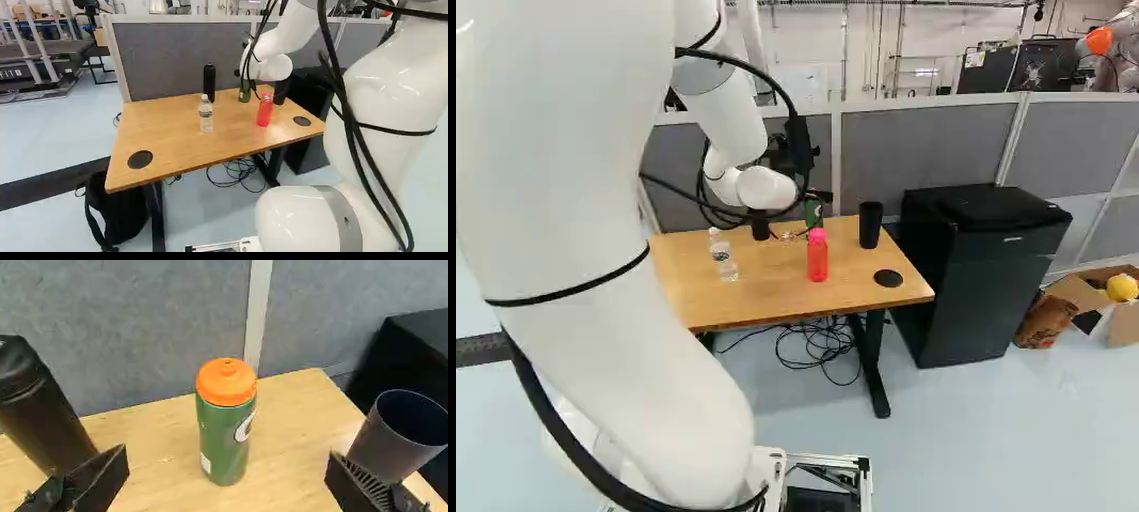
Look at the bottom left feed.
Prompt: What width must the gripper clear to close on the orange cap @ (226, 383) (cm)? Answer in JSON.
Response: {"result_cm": 6.8}

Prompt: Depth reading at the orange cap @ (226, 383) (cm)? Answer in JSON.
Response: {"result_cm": 27.7}

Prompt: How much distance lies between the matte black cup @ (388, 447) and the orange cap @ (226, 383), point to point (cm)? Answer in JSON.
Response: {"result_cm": 20.8}

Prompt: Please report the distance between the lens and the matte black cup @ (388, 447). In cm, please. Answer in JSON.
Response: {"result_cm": 29.9}

